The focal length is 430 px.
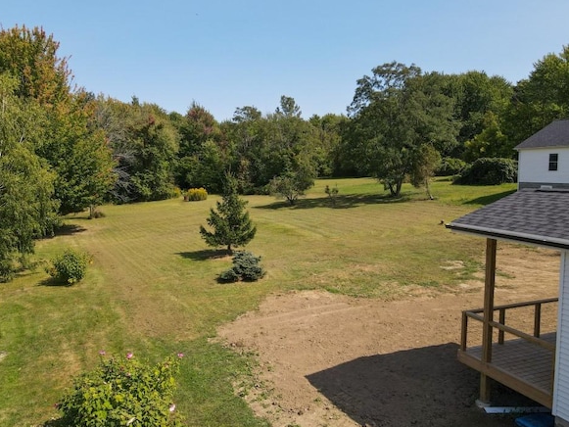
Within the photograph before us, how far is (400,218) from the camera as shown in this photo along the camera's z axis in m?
29.7

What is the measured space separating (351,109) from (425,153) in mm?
8924

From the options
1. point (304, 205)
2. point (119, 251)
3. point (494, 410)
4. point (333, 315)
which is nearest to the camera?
point (494, 410)

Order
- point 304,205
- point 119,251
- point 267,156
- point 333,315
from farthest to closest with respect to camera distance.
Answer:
point 267,156 → point 304,205 → point 119,251 → point 333,315

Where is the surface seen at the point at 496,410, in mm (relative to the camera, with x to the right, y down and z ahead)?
(3643, 3399, 7498)

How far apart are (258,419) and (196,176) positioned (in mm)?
54192

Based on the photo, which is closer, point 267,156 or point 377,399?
point 377,399

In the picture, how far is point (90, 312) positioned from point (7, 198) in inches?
276

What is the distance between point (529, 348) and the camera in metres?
8.54

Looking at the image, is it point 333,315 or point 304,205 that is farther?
point 304,205

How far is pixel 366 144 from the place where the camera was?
125 ft

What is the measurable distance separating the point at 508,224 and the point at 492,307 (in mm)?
1612

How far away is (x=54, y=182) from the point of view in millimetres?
26289

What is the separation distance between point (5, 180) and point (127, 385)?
47.8 feet

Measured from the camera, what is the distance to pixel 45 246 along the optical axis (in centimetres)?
2594

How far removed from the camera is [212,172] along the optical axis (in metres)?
59.0

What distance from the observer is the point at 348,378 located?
8.92 meters

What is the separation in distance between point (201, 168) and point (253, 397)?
53.5m

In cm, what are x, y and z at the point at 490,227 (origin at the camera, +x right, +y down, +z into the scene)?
(350, 24, 743)

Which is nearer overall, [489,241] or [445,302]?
[489,241]

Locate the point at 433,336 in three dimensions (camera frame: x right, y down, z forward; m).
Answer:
(3.70, 3.06, 10.83)

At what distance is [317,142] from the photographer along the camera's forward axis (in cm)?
6085

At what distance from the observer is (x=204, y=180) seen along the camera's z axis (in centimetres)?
5908
